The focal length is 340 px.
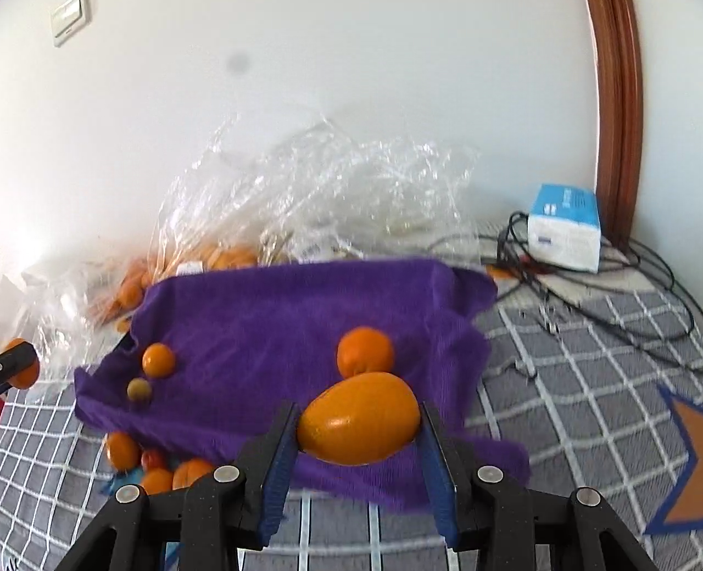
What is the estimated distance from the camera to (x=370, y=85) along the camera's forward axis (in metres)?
0.388

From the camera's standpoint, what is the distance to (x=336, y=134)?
40.5 centimetres

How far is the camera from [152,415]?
0.808ft

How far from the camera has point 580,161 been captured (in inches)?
16.44

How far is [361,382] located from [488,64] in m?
0.458

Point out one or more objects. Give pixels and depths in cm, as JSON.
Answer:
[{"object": "blue-and-white box", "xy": [566, 228], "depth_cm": 31.1}]

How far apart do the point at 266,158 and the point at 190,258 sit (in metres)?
0.164

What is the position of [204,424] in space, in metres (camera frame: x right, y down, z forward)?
(-0.119, 0.108, 0.235)

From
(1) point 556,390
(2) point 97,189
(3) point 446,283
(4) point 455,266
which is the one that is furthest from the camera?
(2) point 97,189

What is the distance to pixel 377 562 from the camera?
0.139 m

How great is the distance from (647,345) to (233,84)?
1.834 feet

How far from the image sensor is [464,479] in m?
0.067

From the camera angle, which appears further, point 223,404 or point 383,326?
point 383,326

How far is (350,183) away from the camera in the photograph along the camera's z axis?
389 mm

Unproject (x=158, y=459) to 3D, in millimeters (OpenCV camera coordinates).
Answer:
(-147, 126, 200)

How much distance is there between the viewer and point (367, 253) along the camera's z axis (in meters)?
0.359

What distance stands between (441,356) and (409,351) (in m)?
0.053

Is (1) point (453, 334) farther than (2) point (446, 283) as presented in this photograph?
No
